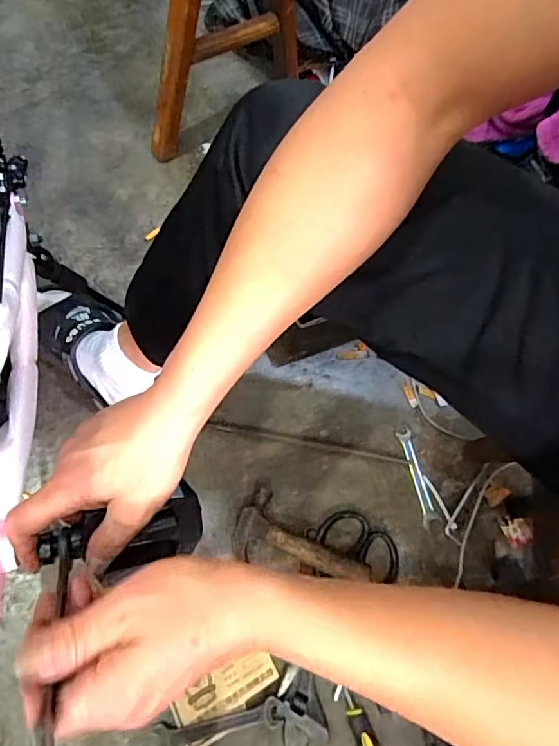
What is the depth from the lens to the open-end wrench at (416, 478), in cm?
71.8
